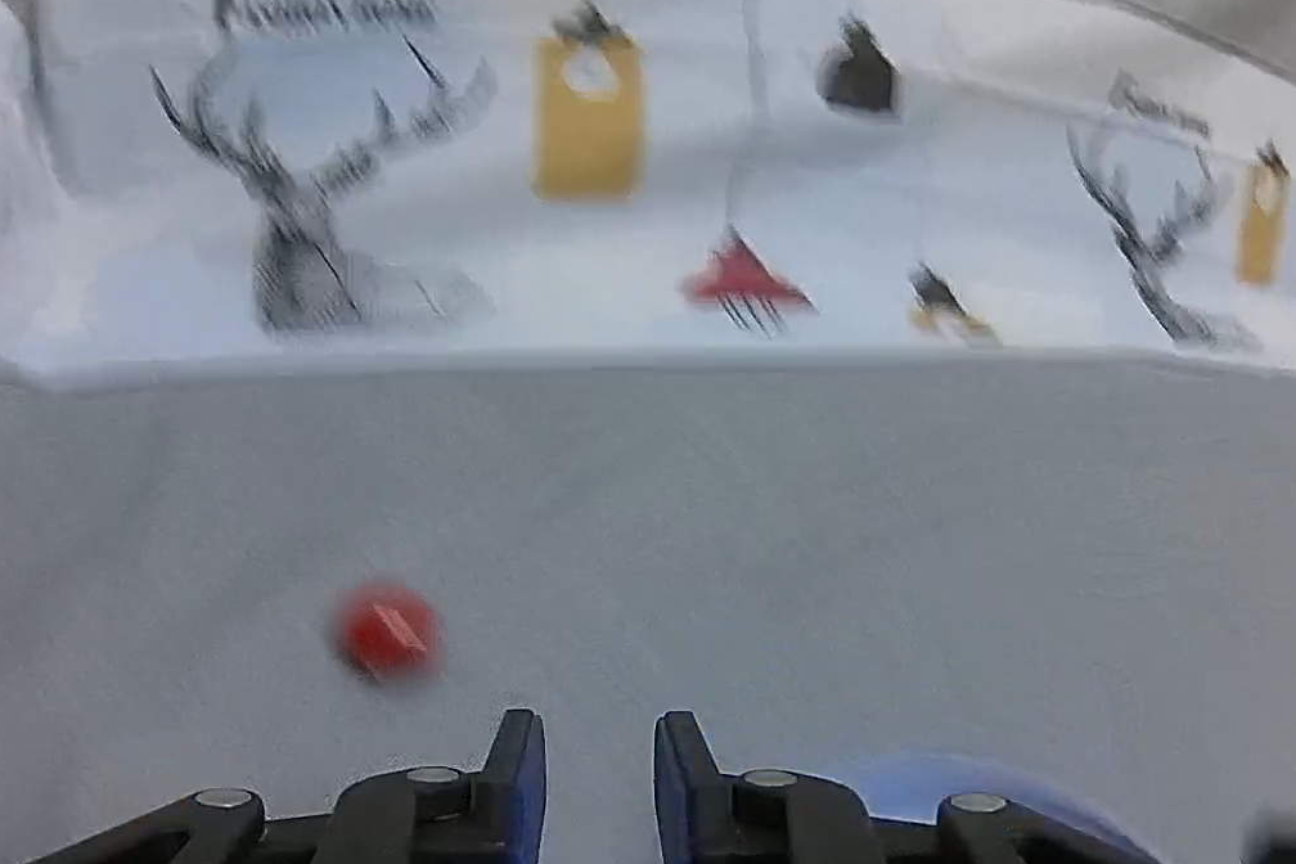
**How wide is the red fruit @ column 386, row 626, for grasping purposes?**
0.034 meters, roughly.

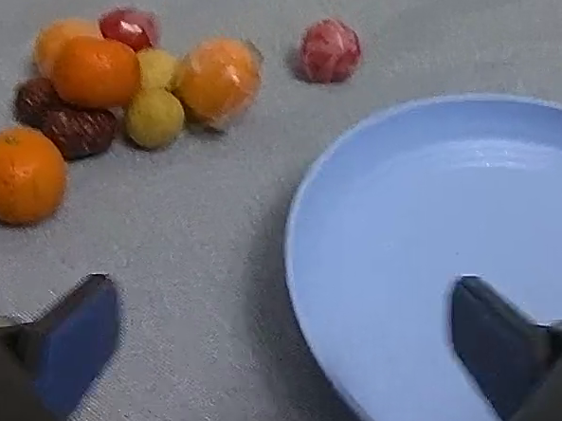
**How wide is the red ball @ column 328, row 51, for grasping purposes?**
0.032 meters, roughly.

